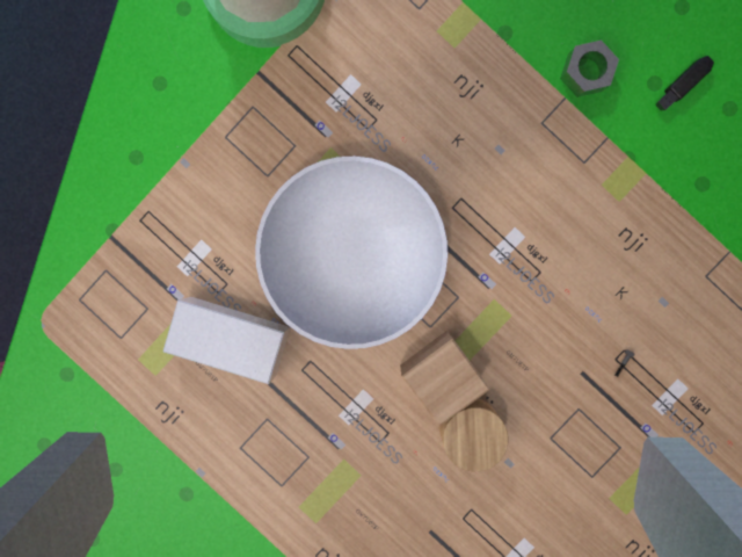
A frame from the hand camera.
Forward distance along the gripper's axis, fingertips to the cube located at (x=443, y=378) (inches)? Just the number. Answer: 10.2
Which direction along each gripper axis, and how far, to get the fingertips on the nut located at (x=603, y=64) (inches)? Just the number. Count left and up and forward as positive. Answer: [-6.4, 3.3, 13.8]
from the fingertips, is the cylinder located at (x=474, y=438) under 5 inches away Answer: no
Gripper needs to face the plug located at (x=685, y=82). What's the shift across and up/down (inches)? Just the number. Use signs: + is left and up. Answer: [-8.7, 2.8]
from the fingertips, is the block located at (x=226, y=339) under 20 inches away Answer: yes
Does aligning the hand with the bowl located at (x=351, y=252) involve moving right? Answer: no
